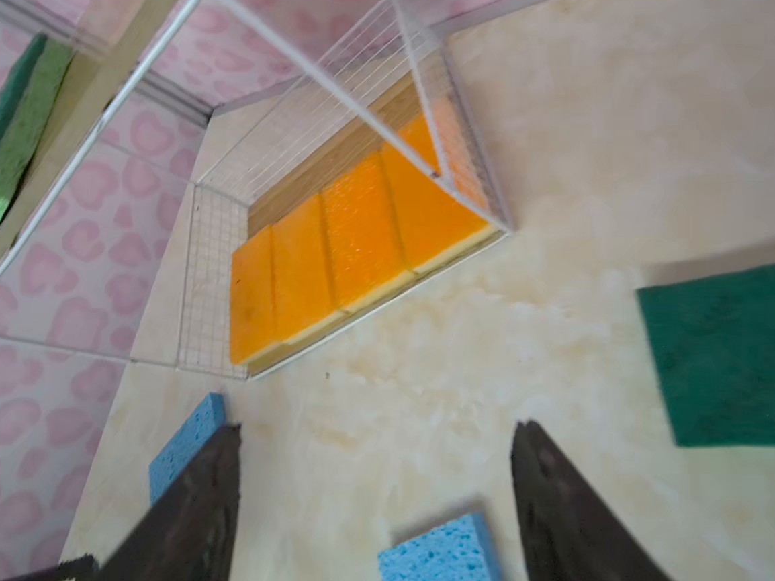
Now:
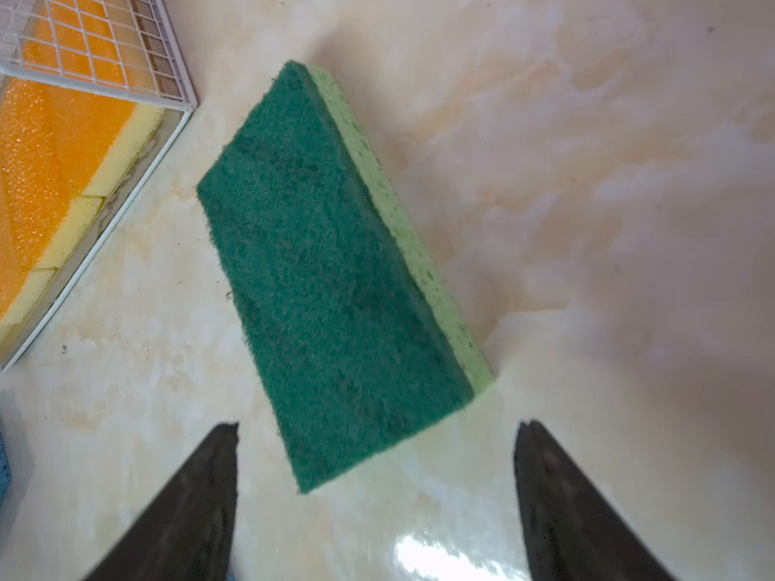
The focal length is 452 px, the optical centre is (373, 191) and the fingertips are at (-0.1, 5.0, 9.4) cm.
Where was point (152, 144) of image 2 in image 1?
[473, 249]
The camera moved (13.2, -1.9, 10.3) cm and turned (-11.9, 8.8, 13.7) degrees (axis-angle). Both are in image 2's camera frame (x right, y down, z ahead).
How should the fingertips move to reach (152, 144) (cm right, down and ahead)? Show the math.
Same point in image 1: (473, 249)
Lens distortion: small
Without the rotation = (473, 249) rotated by (11.9, -8.8, -13.7) degrees = (402, 139)
Shift in x = 402 - 152 = 250 px
Pixels from centre = 402 - 373 = 29 px
Depth = (focal length × move right - pixels from centre × move ahead) / shift = (452 × 13.2 - 29 × 10.3) / 250 = (5966.4 - 298.7) / 250 = 5667.7 / 250 = 22.7 cm
Right of the camera ≈ -11.1 cm
Down from the camera ≈ -2.2 cm
Offset = (right, down, depth) - fingertips = (-11.1, -2.2, 22.7) - (-0.1, 5.0, 9.4) = (-11.0, -7.2, 13.3) cm
Between the fingers? no
